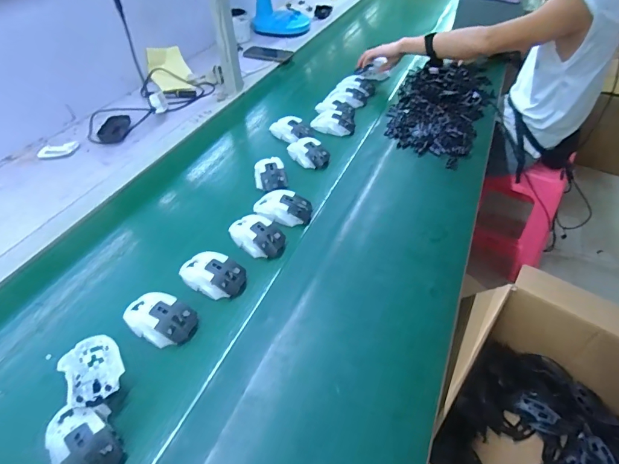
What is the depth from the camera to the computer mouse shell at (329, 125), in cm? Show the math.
Opposite edges: (311, 121), (354, 130)
Real size across the line of sight ≈ 11.3 cm
Apparent size = √((354 − 311)² + (130 − 121)²) = 44 px
Focal length ≈ 380 px
Depth = focal length × real size / apparent size = 380 × 11.3 / 44 = 97.6 cm
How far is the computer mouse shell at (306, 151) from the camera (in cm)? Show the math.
Opposite edges: (288, 154), (329, 154)
Real size across the line of sight ≈ 9.5 cm
Apparent size = 329 − 288 = 41 px
Depth = focal length × real size / apparent size = 380 × 9.5 / 41 = 88.0 cm
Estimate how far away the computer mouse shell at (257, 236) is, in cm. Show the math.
Opposite edges: (230, 236), (285, 236)
Real size across the line of sight ≈ 9.9 cm
Apparent size = 285 − 230 = 55 px
Depth = focal length × real size / apparent size = 380 × 9.9 / 55 = 68.4 cm
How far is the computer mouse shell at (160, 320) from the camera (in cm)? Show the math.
Opposite edges: (133, 301), (189, 339)
Real size across the line of sight ≈ 10.2 cm
Apparent size = √((189 − 133)² + (339 − 301)²) = 68 px
Depth = focal length × real size / apparent size = 380 × 10.2 / 68 = 57.0 cm
